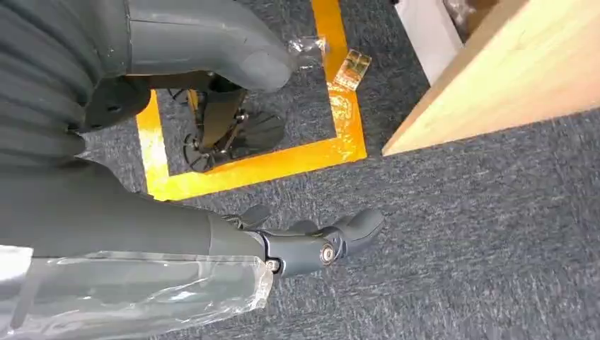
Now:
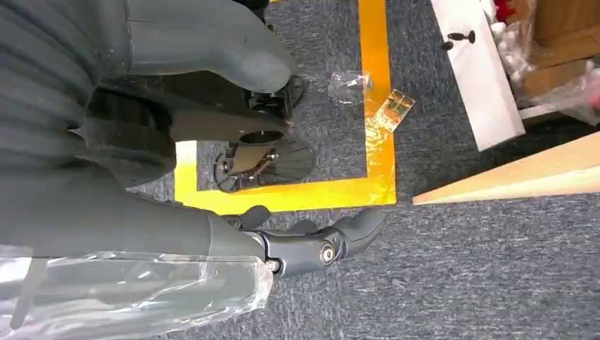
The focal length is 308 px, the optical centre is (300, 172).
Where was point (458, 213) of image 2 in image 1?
[424, 158]
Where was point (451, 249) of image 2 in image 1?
[423, 192]
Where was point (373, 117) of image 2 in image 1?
[335, 78]
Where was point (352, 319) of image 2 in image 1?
[341, 274]
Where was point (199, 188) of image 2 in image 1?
[171, 173]
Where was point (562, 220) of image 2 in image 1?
[515, 150]
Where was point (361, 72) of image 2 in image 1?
[317, 37]
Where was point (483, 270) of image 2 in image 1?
[454, 206]
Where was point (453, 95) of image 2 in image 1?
[406, 49]
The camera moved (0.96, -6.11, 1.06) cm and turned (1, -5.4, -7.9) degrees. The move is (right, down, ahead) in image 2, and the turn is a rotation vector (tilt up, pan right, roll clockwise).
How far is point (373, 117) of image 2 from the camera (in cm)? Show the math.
In image 1: (335, 78)
Lens distortion: small
Without the rotation = (335, 78) rotated by (-1, 5.4, 7.9) degrees = (377, 90)
Parallax in y = 90 - 117 = -27 px
Pixels from centre = 90 - 172 = -82 px
Depth = (focal length · move down - pixels from centre · move ahead) / parallax = (308 · (-6.11) - (-82) · 1.06) / (-27) = (-1881.88 - (-86.92)) / (-27) = -1794.96 / (-27) = 66.5 cm
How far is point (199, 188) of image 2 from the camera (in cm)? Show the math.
In image 1: (171, 173)
Lens distortion: small
Without the rotation = (171, 173) rotated by (-1, 5.4, 7.9) degrees = (205, 163)
Parallax in y = 163 - 188 = -25 px
Pixels from centre = 163 - 172 = -9 px
Depth = (focal length · move down - pixels from centre · move ahead) / parallax = (308 · (-6.11) - (-9) · 1.06) / (-25) = (-1881.88 - (-9.54)) / (-25) = -1872.34 / (-25) = 74.9 cm
